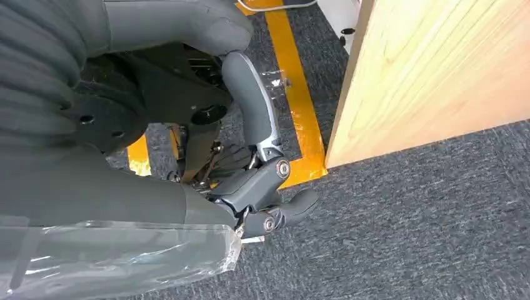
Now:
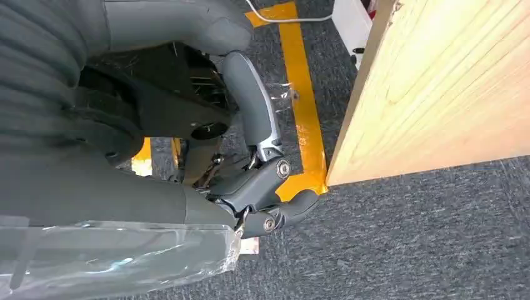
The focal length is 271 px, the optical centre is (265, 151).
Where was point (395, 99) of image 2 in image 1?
[393, 57]
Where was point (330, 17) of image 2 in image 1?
[315, 2]
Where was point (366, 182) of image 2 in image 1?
[365, 161]
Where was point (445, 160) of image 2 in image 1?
[441, 131]
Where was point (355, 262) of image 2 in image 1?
[361, 240]
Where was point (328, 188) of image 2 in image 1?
[328, 170]
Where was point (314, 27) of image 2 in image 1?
[300, 14]
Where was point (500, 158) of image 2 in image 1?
[492, 126]
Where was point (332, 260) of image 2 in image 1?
[337, 240]
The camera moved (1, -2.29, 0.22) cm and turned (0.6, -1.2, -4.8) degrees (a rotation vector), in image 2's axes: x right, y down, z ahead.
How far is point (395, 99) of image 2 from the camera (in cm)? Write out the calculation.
Match in image 1: (393, 57)
Lens distortion: small
Corrected for the turn = (393, 57) rotated by (-0.6, 1.2, 4.8) degrees = (407, 71)
Parallax in y = 71 − 99 = -28 px
Pixels from centre = 71 − 151 = -80 px
Depth = (focal length × move down − pixels from centre × move ahead) / parallax = (271 × (-2.29) − (-80) × 0.22) / (-28) = (-620.59 − (-17.6)) / (-28) = -602.99 / (-28) = 21.5 cm
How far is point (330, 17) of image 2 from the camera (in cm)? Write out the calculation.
Match in image 1: (315, 2)
Lens distortion: small
Corrected for the turn = (315, 2) rotated by (-0.6, 1.2, 4.8) degrees = (333, 10)
Parallax in y = 10 − 17 = -7 px, too small to triangulate
Depth ≈ 81.2 cm
